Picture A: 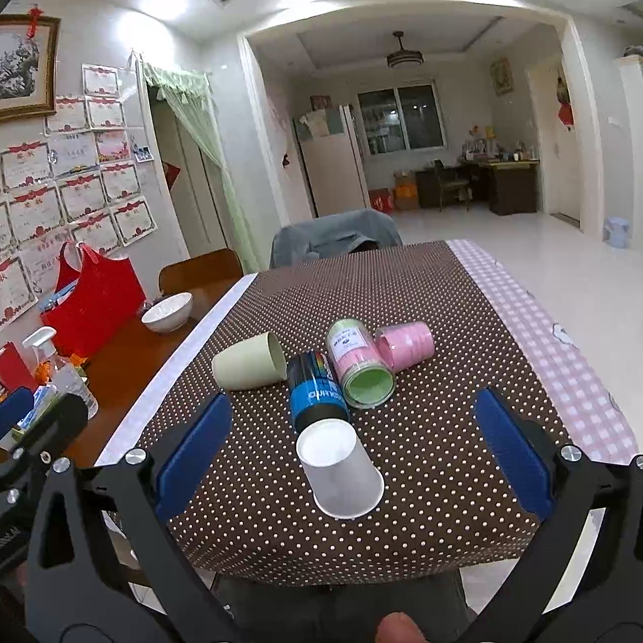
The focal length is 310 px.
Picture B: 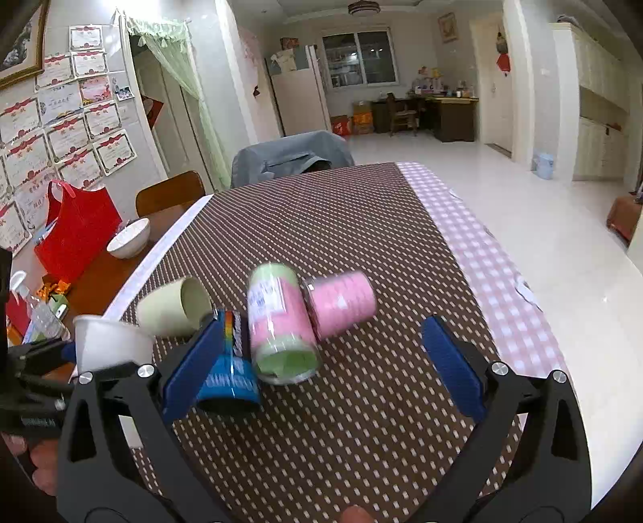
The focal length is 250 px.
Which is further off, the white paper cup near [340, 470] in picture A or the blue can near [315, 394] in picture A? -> blue can
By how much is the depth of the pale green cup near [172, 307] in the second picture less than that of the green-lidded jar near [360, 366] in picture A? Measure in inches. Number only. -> 3
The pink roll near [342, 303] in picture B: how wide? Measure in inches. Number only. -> 3
